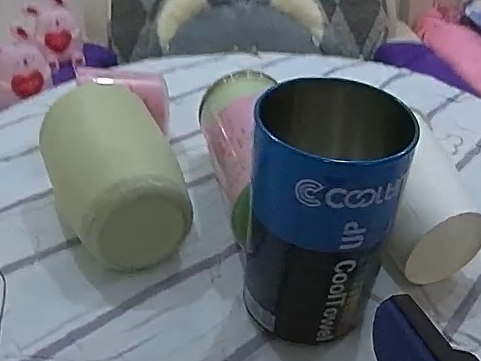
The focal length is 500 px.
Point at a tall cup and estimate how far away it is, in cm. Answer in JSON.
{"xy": [325, 208], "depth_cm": 17.3}
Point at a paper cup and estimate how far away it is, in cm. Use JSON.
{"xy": [436, 222], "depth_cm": 21.4}
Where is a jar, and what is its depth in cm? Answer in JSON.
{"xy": [119, 186], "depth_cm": 24.6}
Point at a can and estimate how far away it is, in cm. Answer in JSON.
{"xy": [226, 143], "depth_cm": 29.7}
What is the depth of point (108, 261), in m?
0.260
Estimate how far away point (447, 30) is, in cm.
113.1
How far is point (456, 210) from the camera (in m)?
0.214
